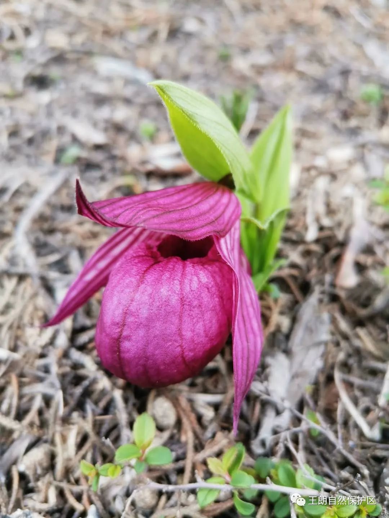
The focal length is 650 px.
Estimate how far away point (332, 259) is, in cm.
26.2
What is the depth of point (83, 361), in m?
0.22
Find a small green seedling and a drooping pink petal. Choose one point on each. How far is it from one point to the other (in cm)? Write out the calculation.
Small green seedling: at (132, 454), depth ~ 18.9 cm
Drooping pink petal: at (242, 319), depth ~ 19.0 cm
Gap across the image ~ 5.0 cm
Depth gap = 19.0 - 18.9 = 0.1 cm
Total distance = sqrt(gap across the image**2 + depth gap**2) = sqrt(5.0**2 + 0.1**2) = 5.0 cm
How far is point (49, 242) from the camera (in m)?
0.26
